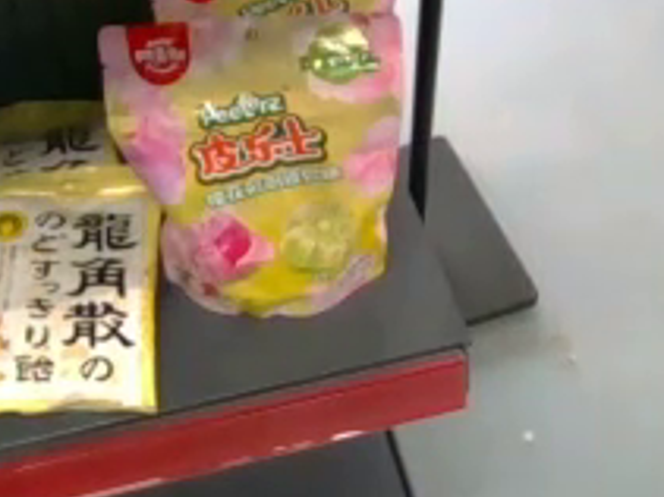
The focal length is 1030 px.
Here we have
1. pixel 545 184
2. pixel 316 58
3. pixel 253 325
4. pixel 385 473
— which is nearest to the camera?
pixel 316 58

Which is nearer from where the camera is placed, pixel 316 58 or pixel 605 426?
pixel 316 58

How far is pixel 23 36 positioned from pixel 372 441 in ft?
1.79

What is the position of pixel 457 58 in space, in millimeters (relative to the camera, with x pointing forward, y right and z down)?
(1507, 184, -277)

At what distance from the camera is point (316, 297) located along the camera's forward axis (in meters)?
0.68

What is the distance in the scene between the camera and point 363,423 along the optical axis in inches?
26.95

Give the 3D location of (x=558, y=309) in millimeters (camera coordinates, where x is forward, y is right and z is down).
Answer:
(1266, 275, 75)

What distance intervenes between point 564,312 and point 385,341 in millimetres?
632

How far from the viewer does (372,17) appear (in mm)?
587

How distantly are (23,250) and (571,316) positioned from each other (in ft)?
2.50

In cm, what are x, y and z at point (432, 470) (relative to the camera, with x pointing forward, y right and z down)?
(114.4, 11.0, 24.4)

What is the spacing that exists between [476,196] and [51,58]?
0.68m

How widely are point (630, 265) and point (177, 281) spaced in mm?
772

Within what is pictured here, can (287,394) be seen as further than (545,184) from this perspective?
No

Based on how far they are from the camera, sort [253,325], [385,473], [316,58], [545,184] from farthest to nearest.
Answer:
[545,184] > [385,473] > [253,325] > [316,58]

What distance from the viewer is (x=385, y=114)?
1.963 feet

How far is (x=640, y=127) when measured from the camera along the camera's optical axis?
1439 millimetres

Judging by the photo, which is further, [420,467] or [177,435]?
[420,467]

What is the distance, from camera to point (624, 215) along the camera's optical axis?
1.35m

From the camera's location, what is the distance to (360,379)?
2.195ft

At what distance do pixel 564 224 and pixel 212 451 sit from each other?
2.592 feet

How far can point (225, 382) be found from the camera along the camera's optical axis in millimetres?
662

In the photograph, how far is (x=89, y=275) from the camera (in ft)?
2.24
